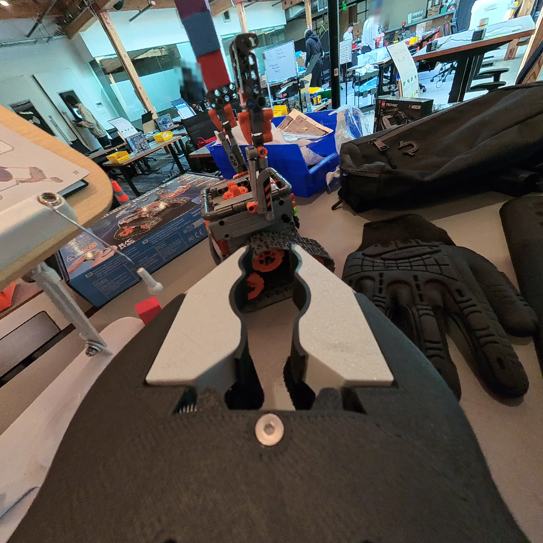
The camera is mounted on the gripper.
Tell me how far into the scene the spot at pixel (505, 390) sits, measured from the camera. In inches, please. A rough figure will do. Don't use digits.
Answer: Six inches
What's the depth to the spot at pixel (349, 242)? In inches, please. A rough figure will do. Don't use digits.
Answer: Thirteen inches
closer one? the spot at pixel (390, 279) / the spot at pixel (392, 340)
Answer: The spot at pixel (392, 340)
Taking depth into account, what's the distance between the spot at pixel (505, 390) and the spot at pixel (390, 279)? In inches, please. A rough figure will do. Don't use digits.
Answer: Four inches
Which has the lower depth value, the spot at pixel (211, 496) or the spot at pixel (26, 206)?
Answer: The spot at pixel (211, 496)
